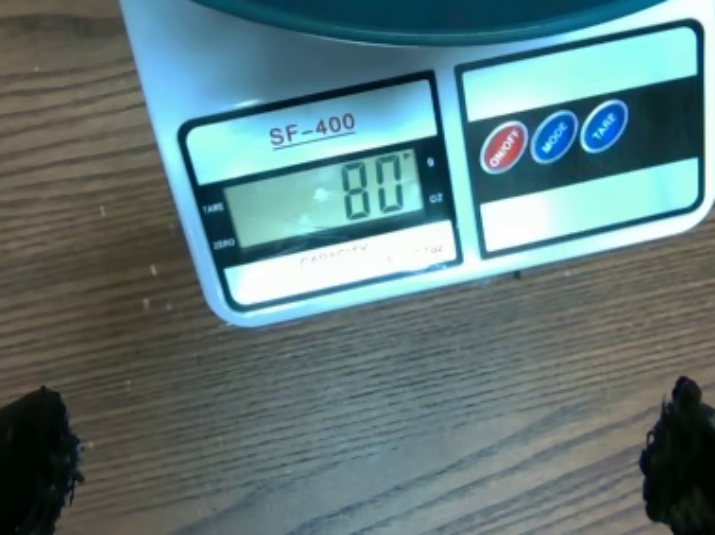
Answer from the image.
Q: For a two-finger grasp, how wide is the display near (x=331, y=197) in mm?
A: That'd be about 18 mm.
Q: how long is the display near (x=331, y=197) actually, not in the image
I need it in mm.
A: Around 53 mm long.
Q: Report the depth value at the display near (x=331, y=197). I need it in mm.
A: 170 mm, roughly.
